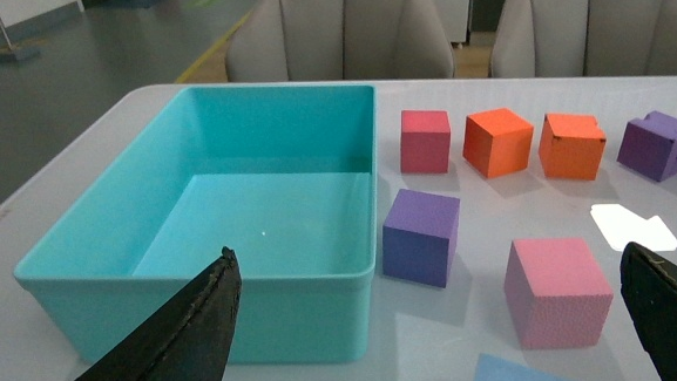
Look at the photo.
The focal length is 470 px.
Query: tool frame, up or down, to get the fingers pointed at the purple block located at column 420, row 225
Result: Down.
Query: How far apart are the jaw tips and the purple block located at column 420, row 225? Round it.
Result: 0.30 meters.
